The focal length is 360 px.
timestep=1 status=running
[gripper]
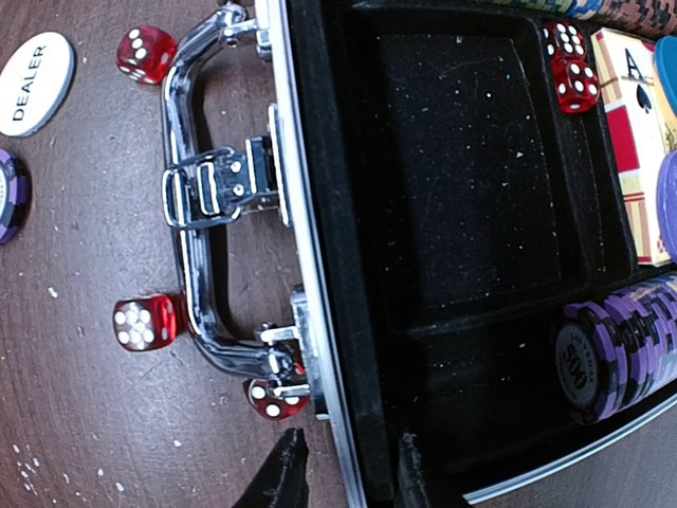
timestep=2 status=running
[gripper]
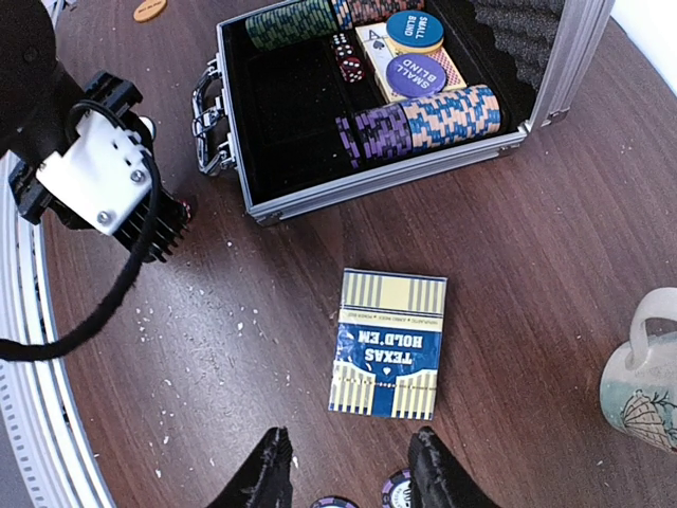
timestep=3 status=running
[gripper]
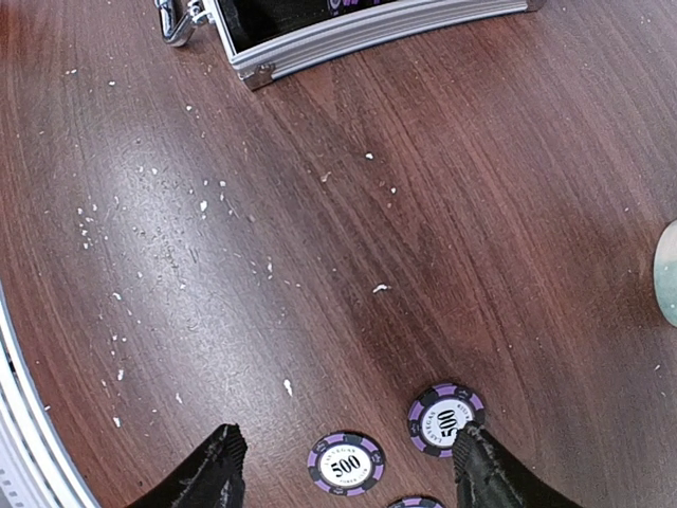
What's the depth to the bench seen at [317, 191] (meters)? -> About 0.179 m from the camera.
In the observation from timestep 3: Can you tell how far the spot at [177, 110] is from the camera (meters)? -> I'd say 0.185 m.
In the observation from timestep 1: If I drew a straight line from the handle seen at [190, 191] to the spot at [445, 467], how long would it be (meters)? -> That's roughly 0.104 m.
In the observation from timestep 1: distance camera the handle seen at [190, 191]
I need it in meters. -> Depth: 0.091 m.
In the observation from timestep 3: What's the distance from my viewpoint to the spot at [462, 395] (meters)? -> The depth is 0.162 m.
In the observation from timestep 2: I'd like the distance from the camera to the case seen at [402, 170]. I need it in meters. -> Depth: 0.232 m.
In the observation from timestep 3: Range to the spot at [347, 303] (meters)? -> It's roughly 0.174 m from the lens.
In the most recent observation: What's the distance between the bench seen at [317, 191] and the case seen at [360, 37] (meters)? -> That's roughly 0.089 m.
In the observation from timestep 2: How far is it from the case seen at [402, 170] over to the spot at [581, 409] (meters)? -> roughly 0.220 m
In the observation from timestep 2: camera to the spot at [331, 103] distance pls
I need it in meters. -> 0.275 m from the camera.
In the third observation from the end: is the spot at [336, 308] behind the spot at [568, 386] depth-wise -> No.
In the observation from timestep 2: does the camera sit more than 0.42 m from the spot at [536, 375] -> No.
